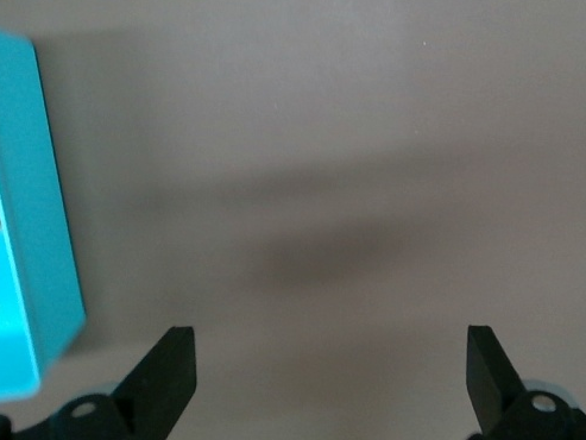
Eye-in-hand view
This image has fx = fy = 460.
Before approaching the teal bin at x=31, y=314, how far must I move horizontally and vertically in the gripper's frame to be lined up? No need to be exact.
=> Shift 0.26 metres left and 0.08 metres down.
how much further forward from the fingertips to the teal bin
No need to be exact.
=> Roughly 0.20 metres ahead of the tips.
